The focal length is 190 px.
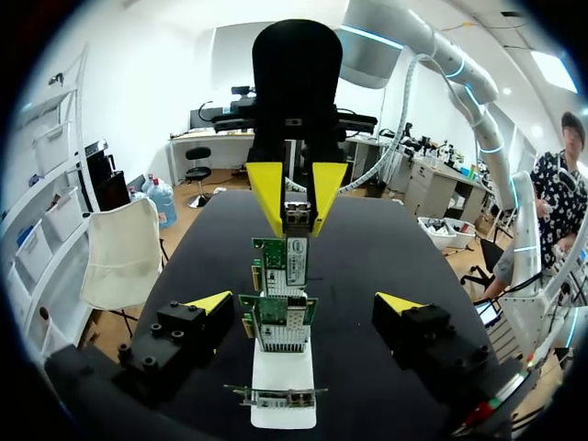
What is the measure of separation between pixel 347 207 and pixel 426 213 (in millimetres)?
1628

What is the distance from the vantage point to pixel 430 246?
465mm

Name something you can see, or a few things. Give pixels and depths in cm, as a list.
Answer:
- card (273,253): 22.2 cm

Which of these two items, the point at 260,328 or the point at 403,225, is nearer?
the point at 260,328

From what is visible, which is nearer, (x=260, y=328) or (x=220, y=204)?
(x=260, y=328)

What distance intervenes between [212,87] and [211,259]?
312.4 centimetres

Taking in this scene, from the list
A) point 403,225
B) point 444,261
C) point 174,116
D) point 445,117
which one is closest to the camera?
point 444,261

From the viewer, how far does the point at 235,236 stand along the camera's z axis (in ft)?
1.45

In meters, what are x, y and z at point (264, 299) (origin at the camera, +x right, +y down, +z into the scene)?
(-0.032, 0.061, 0.148)

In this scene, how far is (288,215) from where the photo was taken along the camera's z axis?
0.426 ft

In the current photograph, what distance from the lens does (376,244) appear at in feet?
1.51

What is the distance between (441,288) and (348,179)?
8.312 ft

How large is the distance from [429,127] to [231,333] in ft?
11.36

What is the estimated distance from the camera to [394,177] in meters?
2.32

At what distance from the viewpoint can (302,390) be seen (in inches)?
6.41

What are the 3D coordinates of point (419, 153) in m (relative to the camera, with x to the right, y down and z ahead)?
(1.292, -0.786, 1.759)

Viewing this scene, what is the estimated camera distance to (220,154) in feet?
9.04

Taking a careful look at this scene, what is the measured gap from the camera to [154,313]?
0.24m
